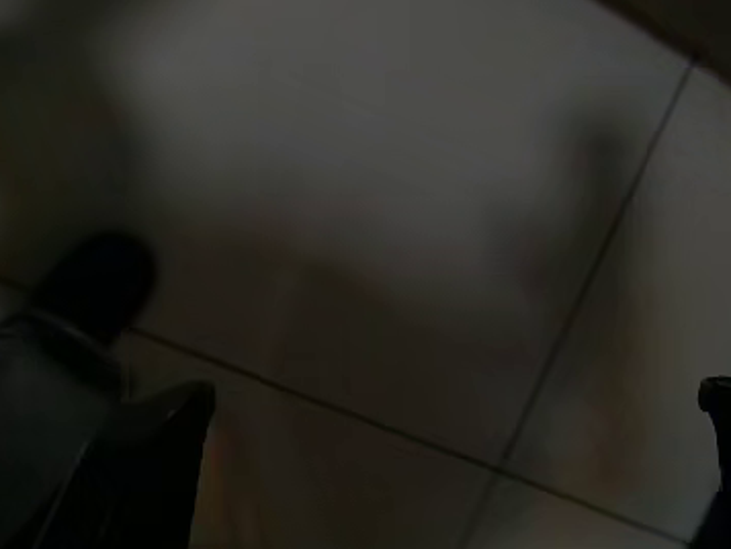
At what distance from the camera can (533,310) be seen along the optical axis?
0.727 meters

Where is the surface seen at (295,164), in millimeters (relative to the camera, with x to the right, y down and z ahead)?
(-55, -87, 657)

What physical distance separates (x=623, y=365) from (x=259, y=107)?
402mm

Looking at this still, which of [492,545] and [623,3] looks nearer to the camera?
[623,3]

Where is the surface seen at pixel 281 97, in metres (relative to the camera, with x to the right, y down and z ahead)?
(-0.064, -0.138, 0.643)

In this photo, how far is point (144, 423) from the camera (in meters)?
0.095

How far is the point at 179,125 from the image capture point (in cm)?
63.2

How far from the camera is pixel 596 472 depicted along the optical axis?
773 millimetres

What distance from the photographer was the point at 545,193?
2.317ft

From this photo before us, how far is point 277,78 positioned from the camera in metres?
0.639

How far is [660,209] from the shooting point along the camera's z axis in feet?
2.406

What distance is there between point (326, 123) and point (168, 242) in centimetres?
15.4

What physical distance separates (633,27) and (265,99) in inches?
12.38

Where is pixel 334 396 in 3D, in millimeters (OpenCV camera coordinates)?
(-26, 103, 704)

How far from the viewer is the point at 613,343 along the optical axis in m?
0.750

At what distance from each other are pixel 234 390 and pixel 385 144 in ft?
0.773

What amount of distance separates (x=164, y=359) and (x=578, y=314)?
1.181 feet

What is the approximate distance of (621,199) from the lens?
2.376 ft

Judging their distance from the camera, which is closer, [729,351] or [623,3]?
[623,3]

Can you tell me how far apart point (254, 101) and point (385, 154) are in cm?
11.2
